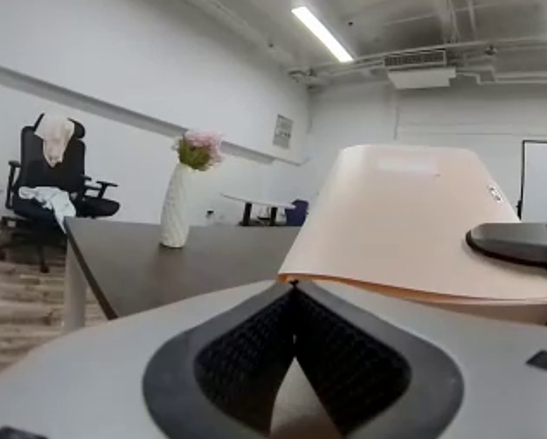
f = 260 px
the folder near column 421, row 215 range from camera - 0.3 meters
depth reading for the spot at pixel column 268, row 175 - 4.6 meters
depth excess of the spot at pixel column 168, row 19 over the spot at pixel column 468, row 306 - 2.4 meters
